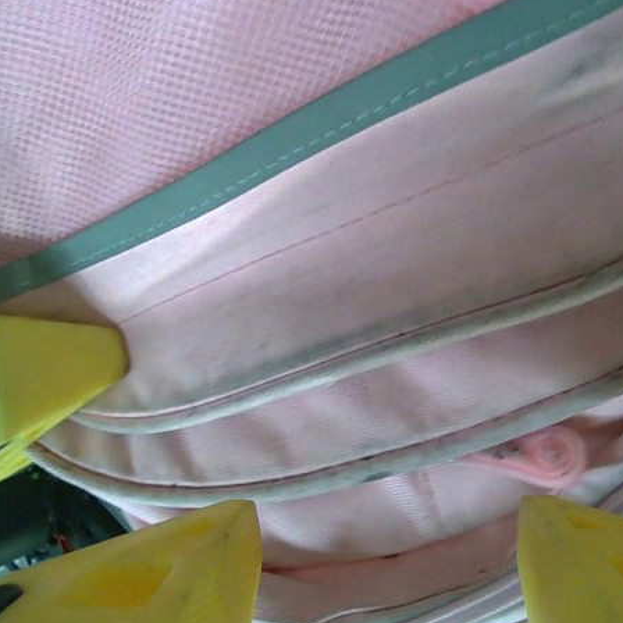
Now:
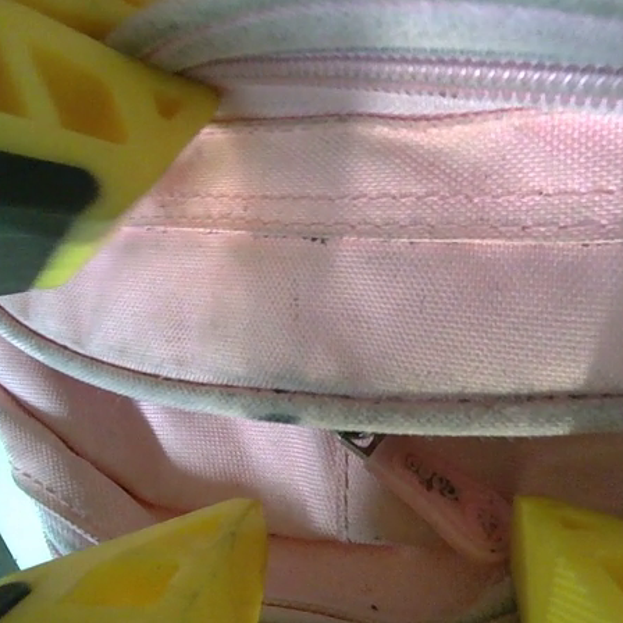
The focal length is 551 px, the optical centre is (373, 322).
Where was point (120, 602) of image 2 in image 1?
on the gripper
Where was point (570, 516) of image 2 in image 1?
on the gripper
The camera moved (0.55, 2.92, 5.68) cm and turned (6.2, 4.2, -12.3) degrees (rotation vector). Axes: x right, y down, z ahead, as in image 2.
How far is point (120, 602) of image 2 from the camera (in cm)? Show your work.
In image 1: it moves with the camera, so can't triangulate
Depth by eye: about 7.1 cm
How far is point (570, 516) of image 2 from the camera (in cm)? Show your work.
In image 1: it moves with the camera, so can't triangulate
Depth by eye: about 7.9 cm
